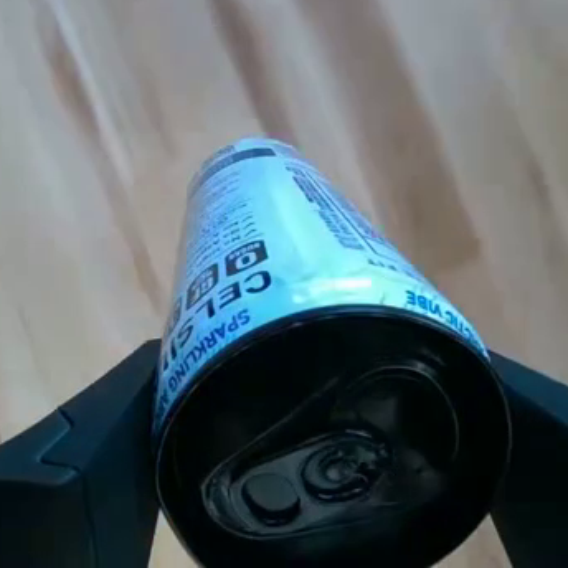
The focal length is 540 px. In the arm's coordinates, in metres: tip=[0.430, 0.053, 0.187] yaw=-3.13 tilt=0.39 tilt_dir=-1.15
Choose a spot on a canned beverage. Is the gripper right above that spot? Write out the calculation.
Canned beverage: pixel (329, 421)
Going straight down, the gripper lands at: (327, 363)
Gap right in the image: about 0.003 m
Gap up in the image: about -0.003 m
Image right, in the arm's axes = (cos(yaw), sin(yaw)) = (cos(-3.13), sin(-3.13)) = (-1.000, -0.012)
Image up, in the arm's axes = (-sin(yaw), cos(yaw)) = (0.012, -1.000)
Move = gap right * image right + gap up * image up = 0.003 * (-1.000, -0.012) + (-0.003) * (0.012, -1.000) = (-0.003, 0.003) m
New position = tip + move = (0.430, 0.053) + (-0.003, 0.003) = (0.427, 0.056) m
Length of the move = sqrt((-0.003)^2 + 0.003^2) = 0.004 m
Lined up (within 0.02 m)? 0.004 < 0.02, so yes
